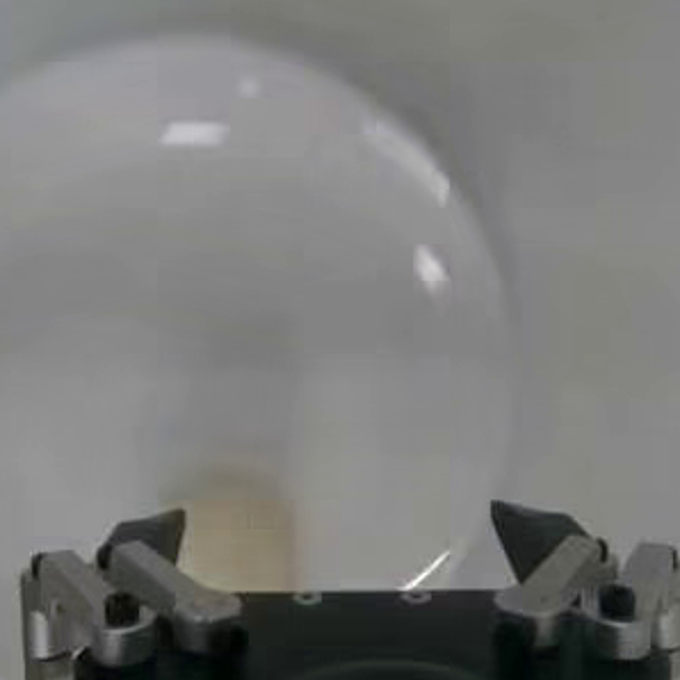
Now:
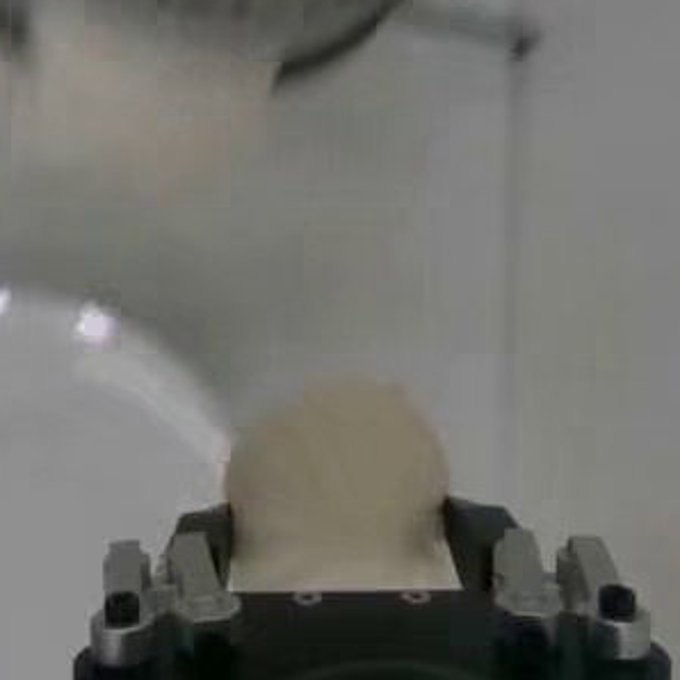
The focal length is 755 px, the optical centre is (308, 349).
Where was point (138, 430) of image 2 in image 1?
[367, 240]
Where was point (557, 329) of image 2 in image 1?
out of view
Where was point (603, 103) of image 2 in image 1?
out of view
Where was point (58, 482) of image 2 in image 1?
[281, 292]
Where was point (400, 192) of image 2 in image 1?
[651, 0]
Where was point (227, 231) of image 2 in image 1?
[463, 28]
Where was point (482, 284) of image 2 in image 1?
out of view
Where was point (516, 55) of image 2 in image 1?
out of view
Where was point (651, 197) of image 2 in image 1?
out of view
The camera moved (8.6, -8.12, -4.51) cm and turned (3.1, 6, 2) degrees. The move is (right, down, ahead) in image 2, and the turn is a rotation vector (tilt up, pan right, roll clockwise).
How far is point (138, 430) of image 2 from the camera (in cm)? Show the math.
Match in image 1: (367, 240)
Lens distortion: small
Without the rotation = (367, 240) rotated by (-3.1, -6, -2) degrees = (285, 281)
Parallax in y = 281 - 430 = -149 px
Pixels from centre = 281 - 349 = -68 px
Depth = (focal length * move down - pixels from centre * move ahead) / parallax = (755 * (-8.12) - (-68) * (-4.51)) / (-149) = (-6130.6 - 306.68) / (-149) = -6437.28 / (-149) = 43.2 cm
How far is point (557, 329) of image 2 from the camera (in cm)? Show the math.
Match in image 1: out of view, so can't triangulate
Depth by eye ~ 57.4 cm
